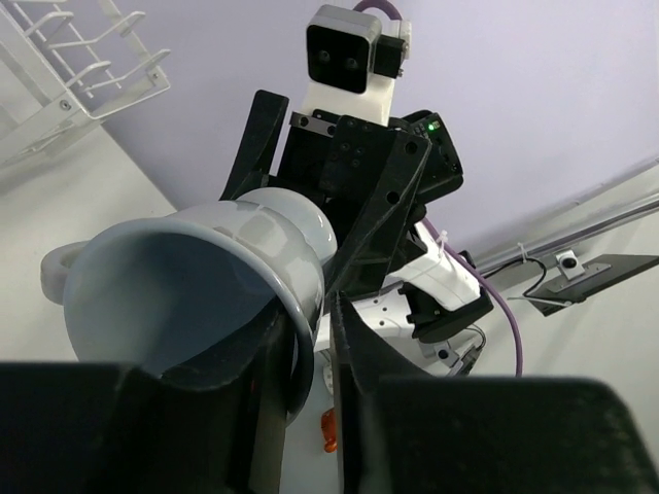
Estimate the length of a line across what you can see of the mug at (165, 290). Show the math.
True span ≈ 11.3 cm
Edge pixels: (64, 310), (331, 259)
Span in the image = √((331 - 64)² + (310 - 259)²) = 272 px
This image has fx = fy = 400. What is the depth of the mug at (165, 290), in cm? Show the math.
Distance = focal length · true span / span in the image = 400 · 11.3 / 272 = 16.6 cm
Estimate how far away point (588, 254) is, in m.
0.971
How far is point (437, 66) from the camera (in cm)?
68.0
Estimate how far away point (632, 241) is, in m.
0.954
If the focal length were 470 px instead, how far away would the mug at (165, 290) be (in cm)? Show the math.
Distance = focal length · true span / span in the image = 470 · 11.3 / 272 = 19.5 cm
